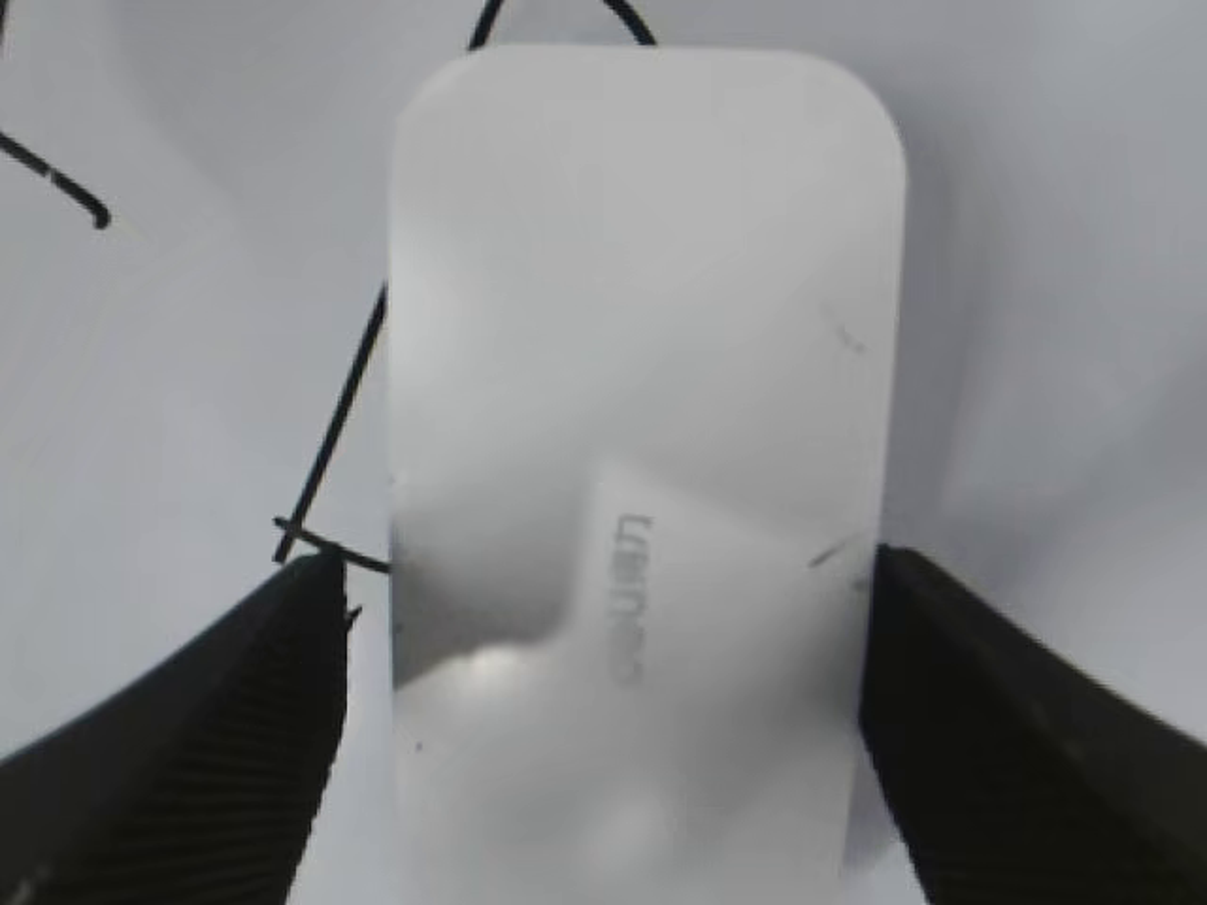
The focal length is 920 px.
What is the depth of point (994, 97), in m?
0.130
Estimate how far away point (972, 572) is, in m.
0.148
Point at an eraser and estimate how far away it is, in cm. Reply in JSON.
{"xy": [642, 378], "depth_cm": 11.0}
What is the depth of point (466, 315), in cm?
11.0
